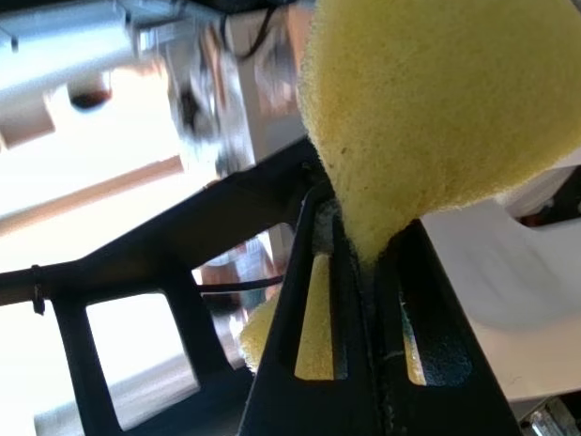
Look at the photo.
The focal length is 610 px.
Input: How far off is the spot at pixel (68, 226) from whoever took this picture?
Output: 393.1 cm
Input: What depth would a depth sensor at the camera report for the spot at pixel (63, 226)?
Output: 392.8 cm
Input: Distance, the spot at pixel (187, 431) to the spot at pixel (374, 243)?
Output: 14.4 cm
Input: How far is the spot at pixel (245, 217) from where the picture was taken?
Output: 27.4 cm
Input: is the spot at pixel (374, 243) more distant from the lens than the spot at pixel (63, 297)
Yes or no?
Output: no
